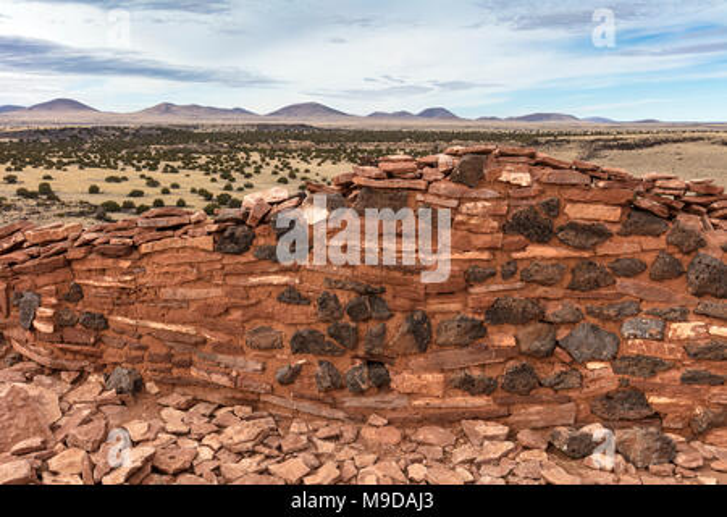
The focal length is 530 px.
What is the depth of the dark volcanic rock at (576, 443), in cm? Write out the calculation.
Edge pixels: (549, 443), (596, 443)
Physical size ≈ 39.3 cm
Size in the image = 596 - 549 = 47 px
Distance from the camera = focal length · physical size / size in the image = 530 · 39.3 / 47 = 443.2 cm
